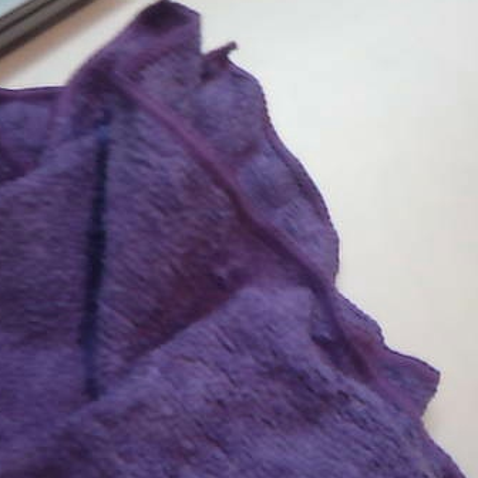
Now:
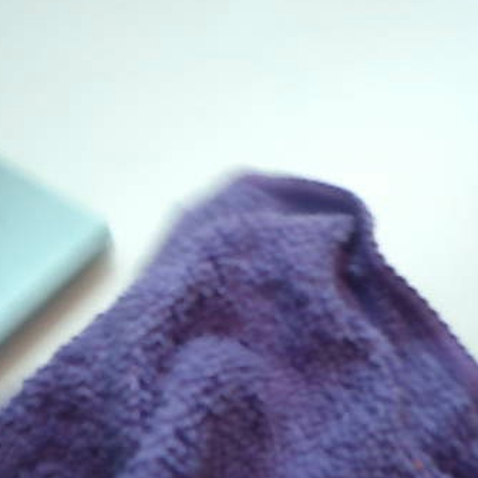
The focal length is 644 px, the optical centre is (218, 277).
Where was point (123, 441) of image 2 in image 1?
moved
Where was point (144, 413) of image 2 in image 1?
moved
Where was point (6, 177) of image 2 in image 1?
out of view
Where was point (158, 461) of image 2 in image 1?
moved
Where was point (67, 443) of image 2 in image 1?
moved
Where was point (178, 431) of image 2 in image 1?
moved
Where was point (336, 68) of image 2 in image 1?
out of view
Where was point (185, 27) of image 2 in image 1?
out of view
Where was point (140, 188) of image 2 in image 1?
out of view
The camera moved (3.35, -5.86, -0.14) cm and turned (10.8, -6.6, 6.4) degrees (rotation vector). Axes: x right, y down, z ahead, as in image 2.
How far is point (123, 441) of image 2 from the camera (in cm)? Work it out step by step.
Same point in image 1: it moved, so can't triangulate
Depth by eye ~ 9.4 cm
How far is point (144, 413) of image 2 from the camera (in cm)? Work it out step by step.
Same point in image 1: it moved, so can't triangulate
Depth by eye ~ 9.6 cm
